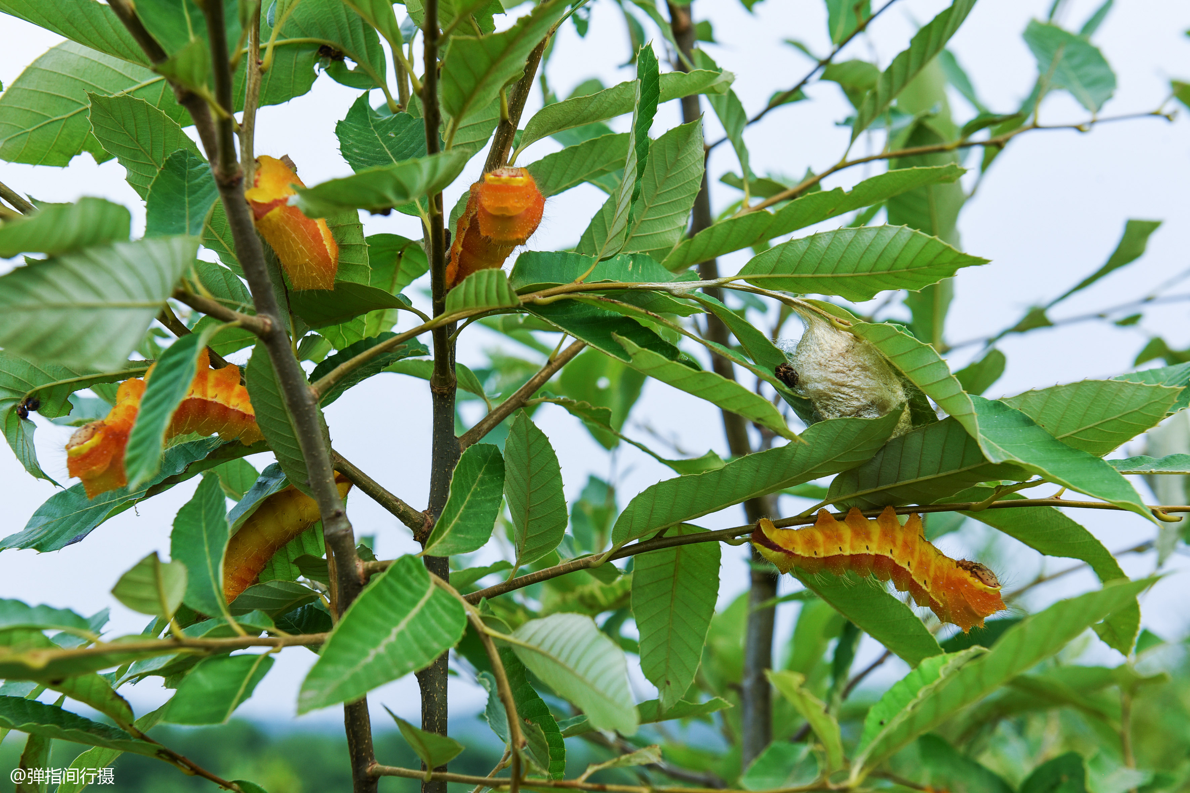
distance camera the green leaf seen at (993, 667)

29 cm.

